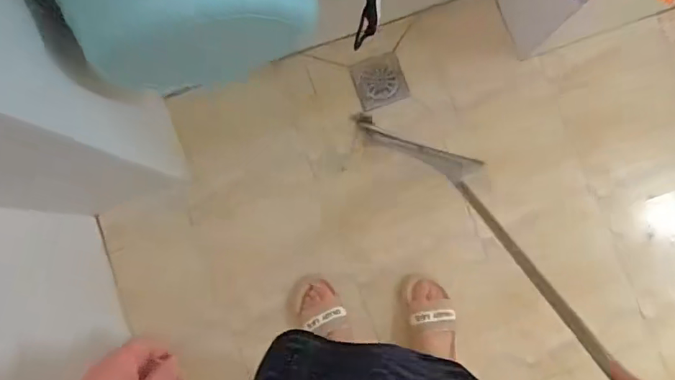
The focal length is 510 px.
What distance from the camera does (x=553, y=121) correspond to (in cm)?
112.7

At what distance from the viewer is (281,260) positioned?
120.6cm

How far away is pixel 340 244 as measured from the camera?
3.867 feet

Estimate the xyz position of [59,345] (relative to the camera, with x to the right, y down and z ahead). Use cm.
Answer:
(-52.7, 29.4, 96.6)

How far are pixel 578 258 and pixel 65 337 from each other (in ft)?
3.57

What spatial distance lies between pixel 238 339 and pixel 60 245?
44.4 centimetres

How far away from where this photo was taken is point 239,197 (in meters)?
1.20

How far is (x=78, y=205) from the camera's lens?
40.87 inches

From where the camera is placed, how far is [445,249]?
3.775 ft

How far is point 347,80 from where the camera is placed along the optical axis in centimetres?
119.9

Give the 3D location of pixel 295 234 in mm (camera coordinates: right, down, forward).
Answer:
(-99, 105, 1204)

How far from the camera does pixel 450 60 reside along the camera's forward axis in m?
1.15

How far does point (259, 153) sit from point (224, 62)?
0.730 feet

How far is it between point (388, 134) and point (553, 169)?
14.87 inches

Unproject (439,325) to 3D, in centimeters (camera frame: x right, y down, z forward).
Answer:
(22.9, 30.5, 114.5)

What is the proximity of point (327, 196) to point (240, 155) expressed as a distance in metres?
0.23

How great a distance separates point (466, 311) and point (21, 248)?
34.81 inches

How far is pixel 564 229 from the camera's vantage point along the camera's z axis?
114.7 centimetres
